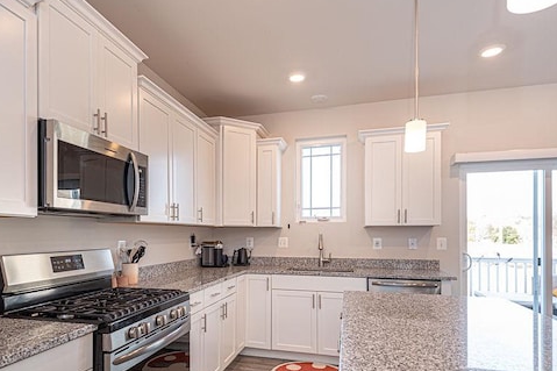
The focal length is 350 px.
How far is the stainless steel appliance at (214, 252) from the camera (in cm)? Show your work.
Opposite edges: (199, 254), (227, 254)
Physical span ~ 29.9 cm
Span in the image = 227 - 199 = 28 px
Depth = focal length * physical span / span in the image = 350 * 29.9 / 28 = 373.8 cm
